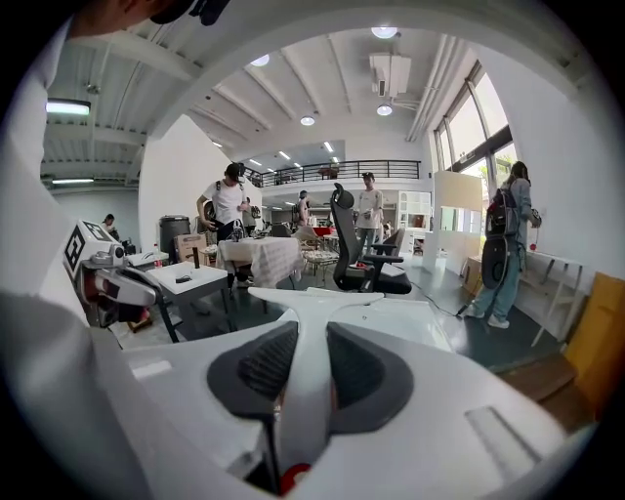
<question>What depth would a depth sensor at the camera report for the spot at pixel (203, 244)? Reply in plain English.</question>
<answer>That's 2.58 m.</answer>
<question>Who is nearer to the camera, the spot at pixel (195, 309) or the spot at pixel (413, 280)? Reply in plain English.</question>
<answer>That's the spot at pixel (195, 309).</answer>
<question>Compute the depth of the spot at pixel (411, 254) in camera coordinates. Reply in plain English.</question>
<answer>Depth: 3.71 m.</answer>
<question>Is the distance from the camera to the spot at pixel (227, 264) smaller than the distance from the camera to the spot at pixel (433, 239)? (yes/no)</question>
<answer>yes</answer>
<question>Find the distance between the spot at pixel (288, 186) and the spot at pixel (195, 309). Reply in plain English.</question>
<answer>Roughly 6.69 m in a straight line.</answer>
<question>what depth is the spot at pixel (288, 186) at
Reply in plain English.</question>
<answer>It's about 6.66 m away.</answer>
